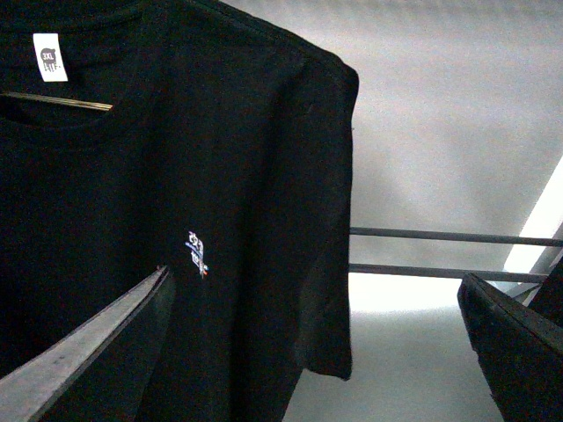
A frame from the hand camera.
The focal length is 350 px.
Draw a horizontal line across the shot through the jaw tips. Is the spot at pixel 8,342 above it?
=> no
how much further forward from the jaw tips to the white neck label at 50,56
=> 16.1cm
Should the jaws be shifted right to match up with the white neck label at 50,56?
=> no
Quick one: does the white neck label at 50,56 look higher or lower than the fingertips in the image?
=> higher
